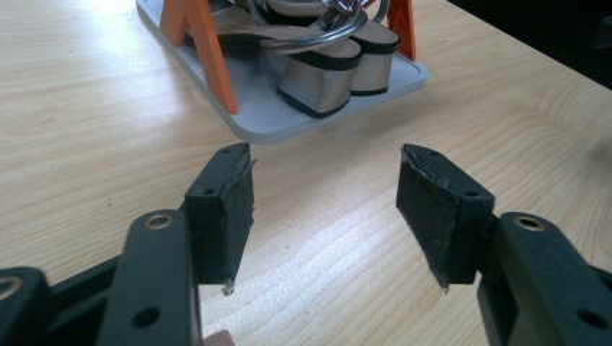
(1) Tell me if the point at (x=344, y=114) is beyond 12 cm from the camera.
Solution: yes
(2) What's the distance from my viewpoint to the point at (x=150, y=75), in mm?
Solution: 275 mm
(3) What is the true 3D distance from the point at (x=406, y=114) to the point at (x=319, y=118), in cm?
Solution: 10.4 cm
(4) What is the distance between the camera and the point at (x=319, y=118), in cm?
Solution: 25.8 cm
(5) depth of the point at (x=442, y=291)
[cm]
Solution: 19.3 cm
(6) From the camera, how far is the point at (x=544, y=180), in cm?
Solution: 28.5 cm
